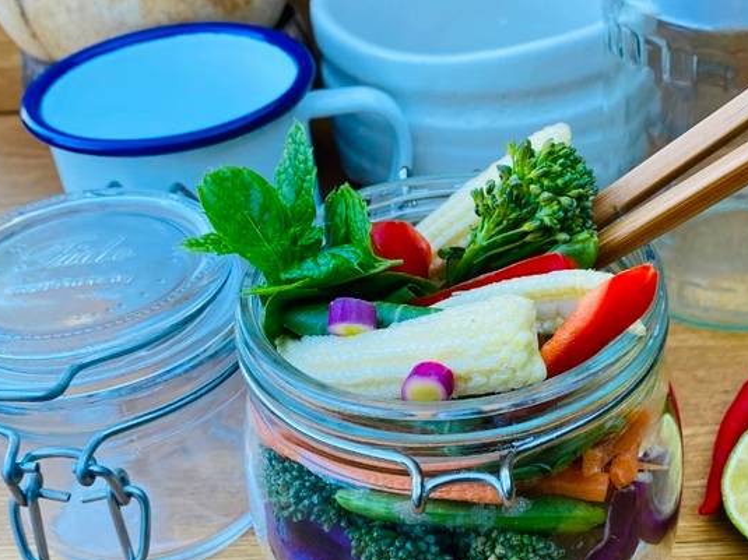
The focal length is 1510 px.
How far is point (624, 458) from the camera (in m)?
0.335
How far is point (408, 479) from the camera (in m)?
0.323
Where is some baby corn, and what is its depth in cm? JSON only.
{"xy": [435, 337], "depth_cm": 32.4}
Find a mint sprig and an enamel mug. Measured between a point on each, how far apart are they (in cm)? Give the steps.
Mint sprig: pixel (291, 232), depth: about 34.1 cm
Enamel mug: pixel (189, 106), depth: about 52.2 cm
Difference in the image plane: about 7.3 cm
Depth difference = 52.2 - 34.1 = 18.1 cm
Total distance = sqrt(difference in the image plane^2 + depth difference^2) = sqrt(7.3^2 + 18.1^2) = 19.5 cm
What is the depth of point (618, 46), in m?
0.477
